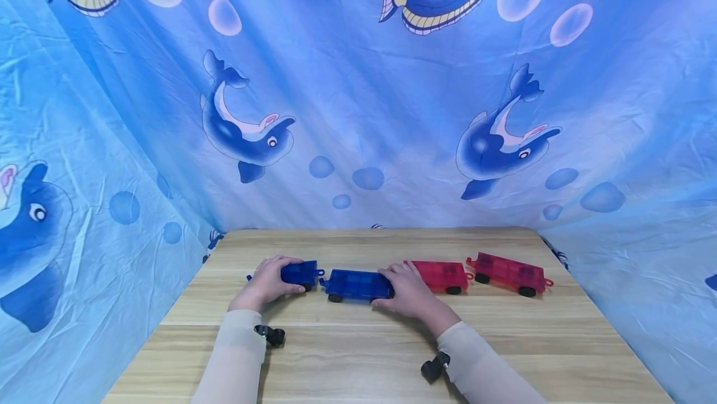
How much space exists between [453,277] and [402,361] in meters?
0.24

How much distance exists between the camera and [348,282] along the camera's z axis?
2.073ft

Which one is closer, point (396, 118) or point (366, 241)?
point (396, 118)

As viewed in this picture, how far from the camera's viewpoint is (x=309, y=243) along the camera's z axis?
812mm

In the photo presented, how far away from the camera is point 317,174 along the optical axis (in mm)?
721

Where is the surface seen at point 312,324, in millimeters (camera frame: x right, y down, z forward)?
(-116, 305, 582)

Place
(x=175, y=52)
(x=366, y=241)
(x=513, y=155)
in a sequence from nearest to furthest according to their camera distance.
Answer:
(x=175, y=52), (x=513, y=155), (x=366, y=241)

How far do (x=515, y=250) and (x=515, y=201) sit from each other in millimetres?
160

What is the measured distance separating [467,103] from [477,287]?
1.558ft

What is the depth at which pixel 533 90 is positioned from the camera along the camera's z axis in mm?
512

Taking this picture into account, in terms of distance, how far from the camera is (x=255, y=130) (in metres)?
0.62

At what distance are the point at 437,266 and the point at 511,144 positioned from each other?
14.75 inches

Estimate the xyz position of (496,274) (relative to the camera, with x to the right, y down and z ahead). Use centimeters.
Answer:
(33.1, 20.3, 65.1)

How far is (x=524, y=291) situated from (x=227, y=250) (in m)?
0.83

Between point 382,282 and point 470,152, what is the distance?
398mm

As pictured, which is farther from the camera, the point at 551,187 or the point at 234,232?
the point at 234,232

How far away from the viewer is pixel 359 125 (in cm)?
60.2

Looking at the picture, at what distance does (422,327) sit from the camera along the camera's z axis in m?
0.57

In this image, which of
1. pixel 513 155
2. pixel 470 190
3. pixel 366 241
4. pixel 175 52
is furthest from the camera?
pixel 366 241

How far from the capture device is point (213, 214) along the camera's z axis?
0.82m

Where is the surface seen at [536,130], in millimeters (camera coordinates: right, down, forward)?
(383, -175, 579)

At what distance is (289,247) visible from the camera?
31.22 inches

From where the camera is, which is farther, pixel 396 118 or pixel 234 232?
pixel 234 232
